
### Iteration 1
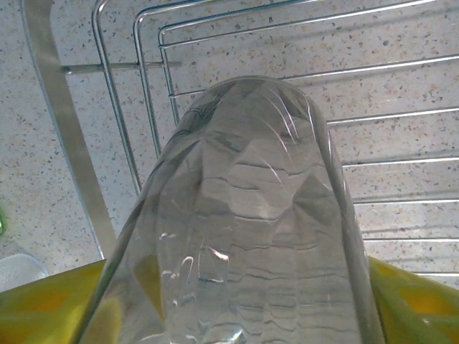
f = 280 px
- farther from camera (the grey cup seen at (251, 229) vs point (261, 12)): point (261, 12)
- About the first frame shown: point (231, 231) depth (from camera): 81 mm
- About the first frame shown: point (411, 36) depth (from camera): 176 mm

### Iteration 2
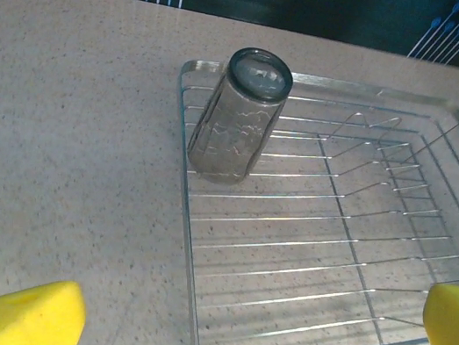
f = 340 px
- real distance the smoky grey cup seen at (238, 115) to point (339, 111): 316 mm
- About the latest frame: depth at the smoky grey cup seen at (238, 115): 311 mm
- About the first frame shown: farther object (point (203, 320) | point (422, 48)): point (422, 48)
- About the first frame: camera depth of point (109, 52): 206 mm
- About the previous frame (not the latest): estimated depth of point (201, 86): 206 mm
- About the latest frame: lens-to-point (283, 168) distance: 467 mm
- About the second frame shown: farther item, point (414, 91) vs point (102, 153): point (414, 91)
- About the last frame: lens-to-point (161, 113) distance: 461 mm
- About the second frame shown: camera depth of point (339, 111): 567 mm
